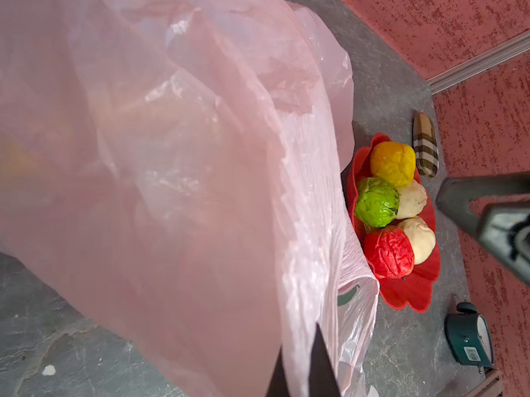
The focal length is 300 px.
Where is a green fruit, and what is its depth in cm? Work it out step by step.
Position in the image: (377, 204)
Endpoints: (374, 226), (380, 178)
Size in pixels = sqrt((380 - 374)**2 + (226 - 178)**2) = 48 px
True size ~ 6.6 cm
Depth = focal length * true size / size in pixels = 300 * 6.6 / 48 = 41.2 cm
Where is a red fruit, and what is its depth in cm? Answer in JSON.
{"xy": [389, 252], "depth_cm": 40.7}
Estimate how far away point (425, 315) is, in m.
0.534
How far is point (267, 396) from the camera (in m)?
0.067
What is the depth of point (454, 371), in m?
0.557
